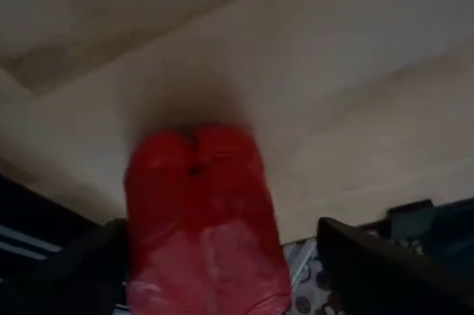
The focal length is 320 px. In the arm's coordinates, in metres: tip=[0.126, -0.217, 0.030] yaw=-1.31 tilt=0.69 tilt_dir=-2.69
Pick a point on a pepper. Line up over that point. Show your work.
Pepper: pixel (204, 226)
Going straight down, the gripper lands at: (226, 230)
Error right in the picture ≈ -0.008 m
Error up in the picture ≈ 0.016 m
Picture right, in the arm's axes = (cos(yaw), sin(yaw)) = (cos(-1.31), sin(-1.31)) = (0.258, -0.966)
Picture up, in the arm's axes = (-sin(yaw), cos(yaw)) = (0.966, 0.258)
Move = error right × picture right + error up × picture up = -0.008 × (0.258, -0.966) + 0.016 × (0.966, 0.258) = (0.013, 0.012) m
Goal = tip + move = (0.126, -0.217) + (0.013, 0.012) = (0.139, -0.205) m
Length of the move = √(0.013² + 0.012²) = 0.018 m
Lined up already (within 0.02 m)? 0.018 < 0.02, so yes
